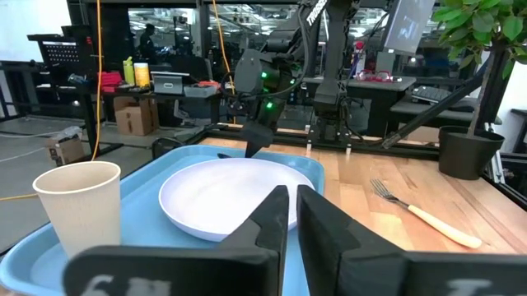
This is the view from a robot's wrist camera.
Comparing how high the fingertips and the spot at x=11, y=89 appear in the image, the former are lower.
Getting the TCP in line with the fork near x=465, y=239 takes 27.6 centimetres right and 19.5 centimetres down.
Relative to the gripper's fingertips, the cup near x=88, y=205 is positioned 20.1 centimetres left, 9.7 centimetres down and 14.9 centimetres forward.
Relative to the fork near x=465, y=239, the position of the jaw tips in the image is higher.
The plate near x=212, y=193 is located 39.3 centimetres from the end effector's fingertips.
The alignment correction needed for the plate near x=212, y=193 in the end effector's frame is 10.7 centimetres left and 18.3 centimetres down.
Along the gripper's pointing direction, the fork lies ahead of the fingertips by 21.7 centimetres.
